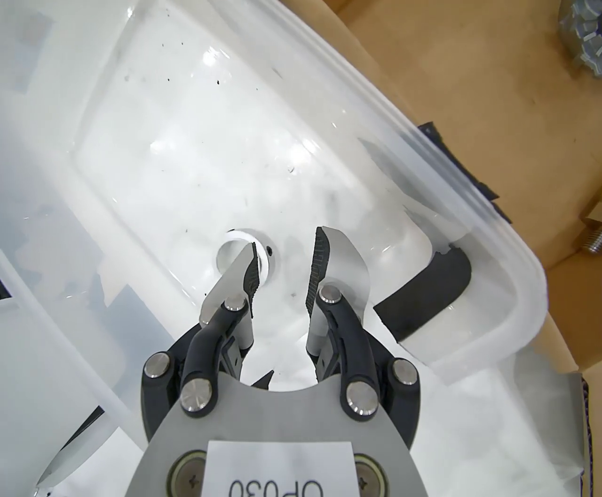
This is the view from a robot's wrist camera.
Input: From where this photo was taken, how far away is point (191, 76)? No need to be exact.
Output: 162 millimetres.
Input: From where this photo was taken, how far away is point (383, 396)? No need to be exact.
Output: 66 millimetres.
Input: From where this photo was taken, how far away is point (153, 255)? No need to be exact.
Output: 215 millimetres.
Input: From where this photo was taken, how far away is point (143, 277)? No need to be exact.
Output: 225 millimetres.
